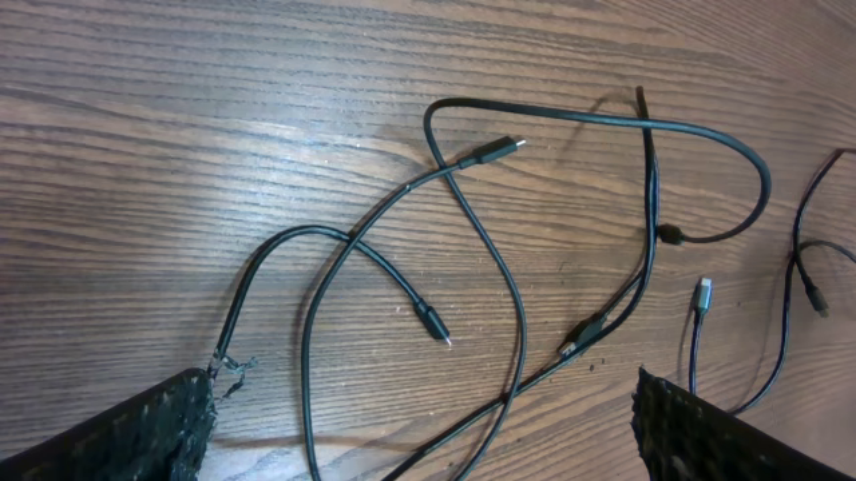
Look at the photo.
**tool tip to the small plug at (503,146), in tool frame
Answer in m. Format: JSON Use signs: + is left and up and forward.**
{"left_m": -0.047, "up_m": 0.006, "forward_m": 0.201}

